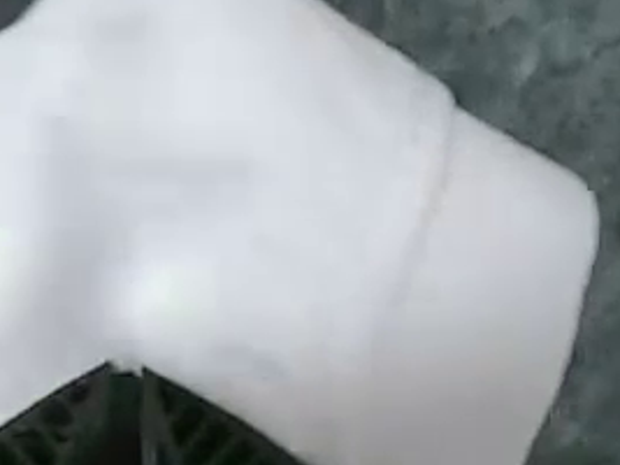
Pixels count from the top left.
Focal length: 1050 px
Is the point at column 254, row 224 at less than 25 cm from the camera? Yes
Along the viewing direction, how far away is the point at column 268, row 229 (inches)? 4.6 in
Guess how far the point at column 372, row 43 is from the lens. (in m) 0.116 m
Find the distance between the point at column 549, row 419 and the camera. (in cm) 13.4 cm
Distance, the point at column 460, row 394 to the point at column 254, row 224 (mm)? 32 mm
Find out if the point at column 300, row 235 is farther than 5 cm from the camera Yes
